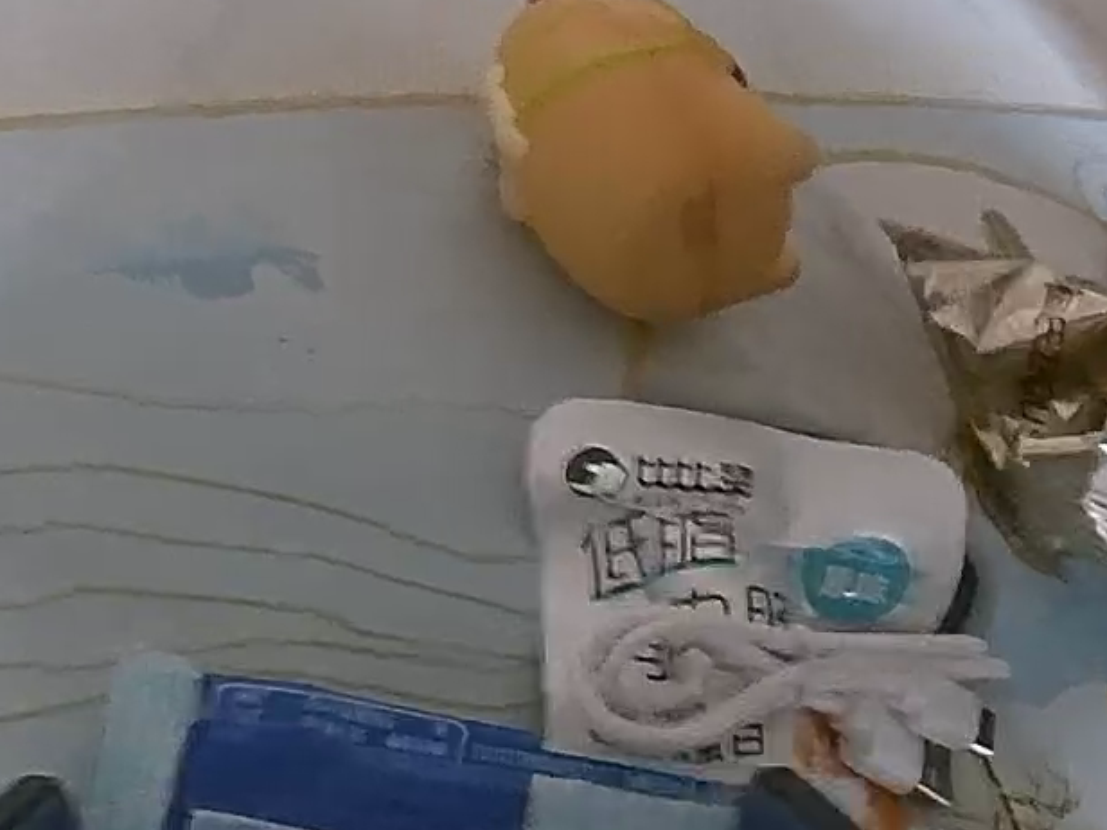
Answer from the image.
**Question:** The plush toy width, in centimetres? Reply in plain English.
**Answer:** A grasp on the plush toy requires a jaw opening of about 4.8cm.

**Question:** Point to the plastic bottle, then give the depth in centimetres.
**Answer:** I can't spot any plastic bottle.

